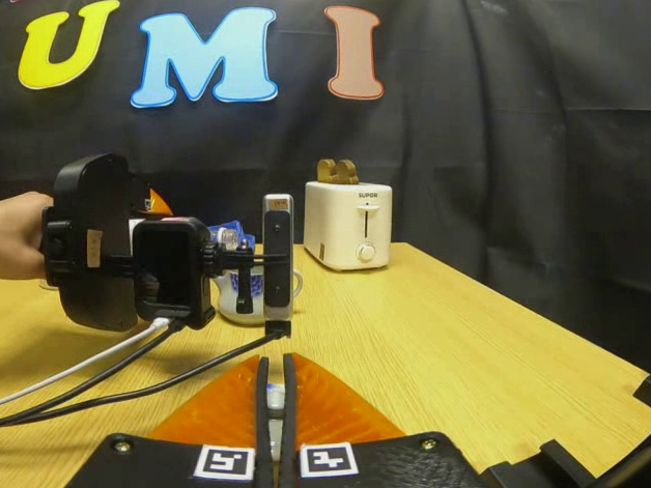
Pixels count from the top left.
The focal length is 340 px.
Taking the spot at (311, 462) as the closer one, how much farther is the spot at (401, 162)? Reply in plain English. Answer: Approximately 29 inches.
How far away from the viewer does the spot at (393, 279) sit? Reply in plain English. Answer: 22 inches or so.
how far away is the spot at (401, 162) from the spot at (33, 110)
Reply in plain English. Answer: That's roughly 39 inches.
Which lies at a shorter distance from the camera: the spot at (132, 375) or the spot at (33, 110)? Reply in plain English. Answer: I'd say the spot at (132, 375).
